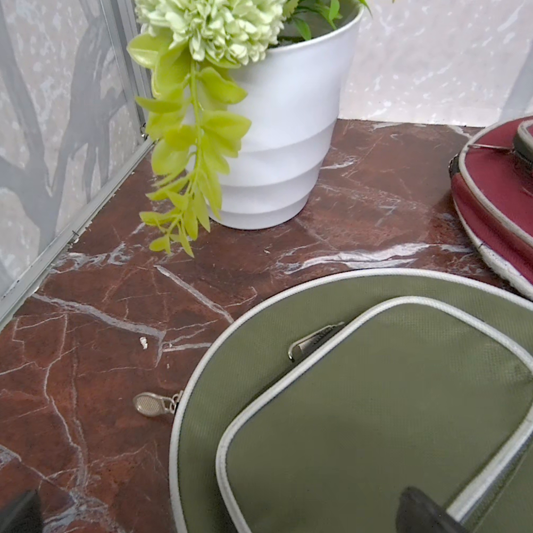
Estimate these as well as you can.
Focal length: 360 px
sideways alignment to the bag near (x=388, y=380): 81 millimeters right
the bag near (x=388, y=380) approach depth from the gripper tips: 75 millimeters
